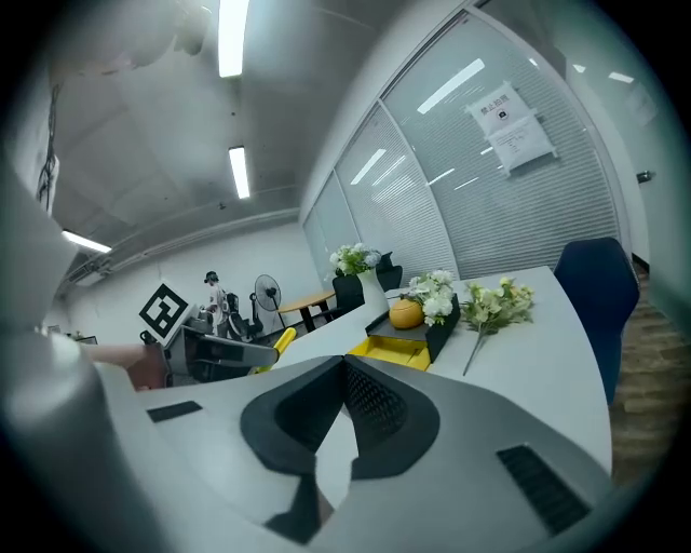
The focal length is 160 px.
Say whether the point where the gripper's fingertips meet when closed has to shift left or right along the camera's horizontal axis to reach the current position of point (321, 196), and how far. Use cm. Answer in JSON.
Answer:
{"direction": "left", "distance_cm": 40.7}

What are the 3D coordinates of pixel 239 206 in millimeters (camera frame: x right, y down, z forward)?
(-2392, -1557, 3138)

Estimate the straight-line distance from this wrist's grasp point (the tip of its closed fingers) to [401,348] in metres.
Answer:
0.39

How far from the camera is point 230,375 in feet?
0.57

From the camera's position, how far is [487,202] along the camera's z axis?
764 millimetres

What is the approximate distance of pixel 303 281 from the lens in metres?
3.82

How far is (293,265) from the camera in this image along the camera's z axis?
12.398 ft

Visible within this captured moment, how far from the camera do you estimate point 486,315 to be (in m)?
0.32

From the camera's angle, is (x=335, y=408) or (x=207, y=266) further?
(x=207, y=266)

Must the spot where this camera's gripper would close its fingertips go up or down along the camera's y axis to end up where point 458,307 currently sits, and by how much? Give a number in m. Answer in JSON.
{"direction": "down", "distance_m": 0.048}

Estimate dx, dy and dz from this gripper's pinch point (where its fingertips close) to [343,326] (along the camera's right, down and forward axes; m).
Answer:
(0.000, 0.199, 0.681)

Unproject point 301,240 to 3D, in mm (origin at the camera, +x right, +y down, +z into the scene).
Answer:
(-1089, -889, 3949)

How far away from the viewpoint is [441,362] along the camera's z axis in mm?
316

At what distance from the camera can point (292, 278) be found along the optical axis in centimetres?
372.1

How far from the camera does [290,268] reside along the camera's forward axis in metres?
3.75

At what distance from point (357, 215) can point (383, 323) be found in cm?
169.9

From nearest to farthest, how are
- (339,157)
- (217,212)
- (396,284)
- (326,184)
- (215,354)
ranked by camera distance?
(215,354) → (396,284) → (339,157) → (326,184) → (217,212)

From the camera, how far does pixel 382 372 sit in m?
0.08

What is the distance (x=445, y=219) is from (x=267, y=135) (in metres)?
2.91

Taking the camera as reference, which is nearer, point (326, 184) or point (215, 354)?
point (215, 354)

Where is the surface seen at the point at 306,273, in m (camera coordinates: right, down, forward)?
(-0.948, -0.050, 3.869)

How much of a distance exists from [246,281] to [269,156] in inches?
103.65

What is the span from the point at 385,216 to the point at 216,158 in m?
2.77

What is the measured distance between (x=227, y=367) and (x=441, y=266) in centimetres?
139.4

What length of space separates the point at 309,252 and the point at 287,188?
1.65 m

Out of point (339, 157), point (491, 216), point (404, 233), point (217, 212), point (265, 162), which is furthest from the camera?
point (217, 212)
